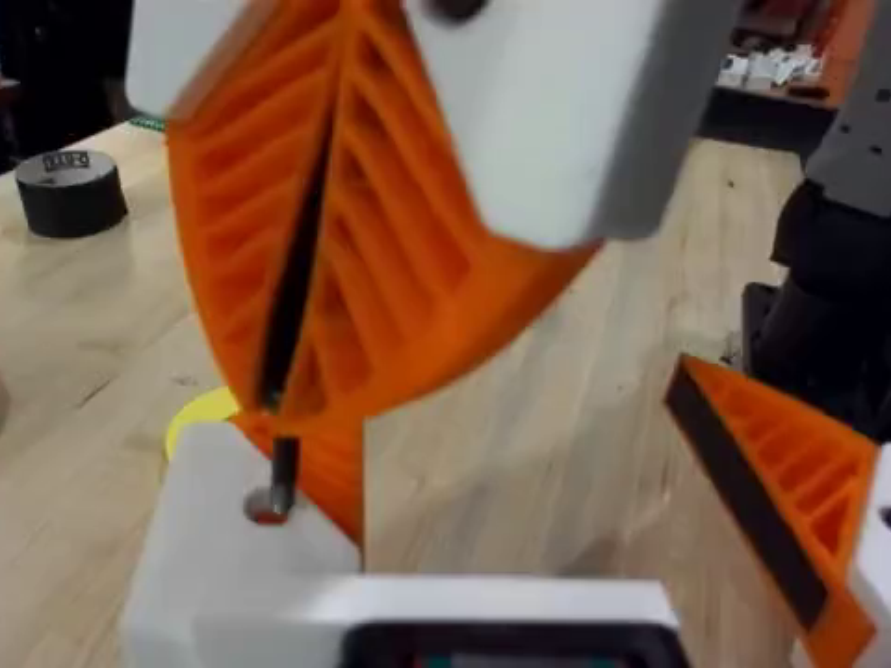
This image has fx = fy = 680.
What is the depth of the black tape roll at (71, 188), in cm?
55.9
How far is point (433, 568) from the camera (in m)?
0.332
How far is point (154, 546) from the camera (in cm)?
12.0
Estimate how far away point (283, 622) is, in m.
0.096
